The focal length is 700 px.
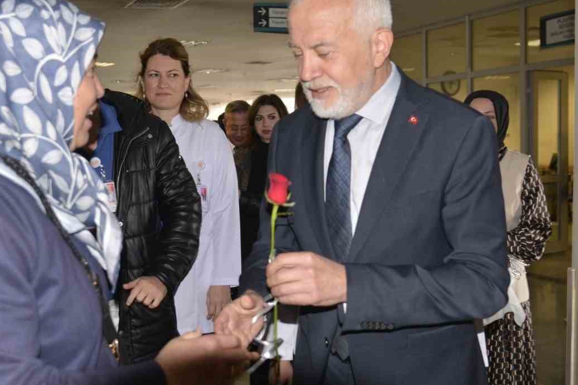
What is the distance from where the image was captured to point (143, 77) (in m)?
3.52

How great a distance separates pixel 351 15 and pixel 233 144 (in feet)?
13.6

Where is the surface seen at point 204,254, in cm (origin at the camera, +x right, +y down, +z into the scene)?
(-42, 31, 345)

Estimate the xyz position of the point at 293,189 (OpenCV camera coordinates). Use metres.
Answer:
(0.01, -0.01, 1.95)

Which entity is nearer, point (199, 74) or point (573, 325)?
point (573, 325)

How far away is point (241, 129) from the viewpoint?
18.8 ft

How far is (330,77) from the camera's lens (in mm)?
1803

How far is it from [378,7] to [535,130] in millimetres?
10116

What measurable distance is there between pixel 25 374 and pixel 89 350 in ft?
0.61

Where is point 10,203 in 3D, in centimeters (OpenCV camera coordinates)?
(-46, 2, 113)

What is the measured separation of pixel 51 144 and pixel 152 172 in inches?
63.3

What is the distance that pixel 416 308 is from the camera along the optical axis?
1.61m

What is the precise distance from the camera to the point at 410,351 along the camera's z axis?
173 centimetres

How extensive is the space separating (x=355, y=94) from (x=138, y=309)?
146 centimetres

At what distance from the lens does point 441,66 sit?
1276 cm

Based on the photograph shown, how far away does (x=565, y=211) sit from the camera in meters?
11.4

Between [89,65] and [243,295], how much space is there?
2.41 ft

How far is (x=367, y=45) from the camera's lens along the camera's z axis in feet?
5.87

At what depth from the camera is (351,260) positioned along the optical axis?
67.5 inches

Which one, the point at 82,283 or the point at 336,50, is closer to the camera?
the point at 82,283

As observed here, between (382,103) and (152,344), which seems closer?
(382,103)

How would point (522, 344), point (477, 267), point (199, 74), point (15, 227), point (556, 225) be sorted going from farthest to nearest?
point (199, 74), point (556, 225), point (522, 344), point (477, 267), point (15, 227)

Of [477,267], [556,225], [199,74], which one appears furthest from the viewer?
[199,74]
